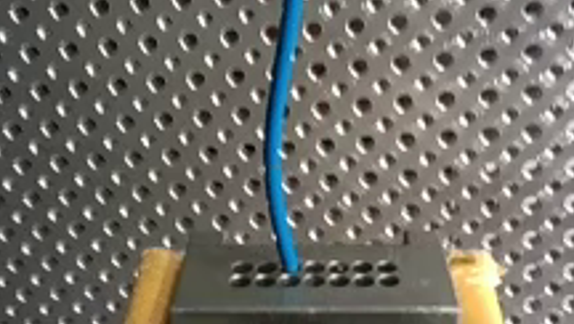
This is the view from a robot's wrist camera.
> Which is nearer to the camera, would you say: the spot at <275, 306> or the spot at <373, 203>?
the spot at <275, 306>
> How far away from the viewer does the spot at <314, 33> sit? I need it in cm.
approx. 37.8 cm
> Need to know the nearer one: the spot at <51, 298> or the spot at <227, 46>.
the spot at <227, 46>
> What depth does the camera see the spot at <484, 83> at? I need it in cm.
approx. 37.4 cm
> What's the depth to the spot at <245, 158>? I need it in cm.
approx. 40.6 cm
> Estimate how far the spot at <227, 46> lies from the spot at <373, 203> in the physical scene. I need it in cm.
approx. 10.8 cm
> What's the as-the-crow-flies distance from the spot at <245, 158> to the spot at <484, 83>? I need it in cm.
approx. 12.3 cm
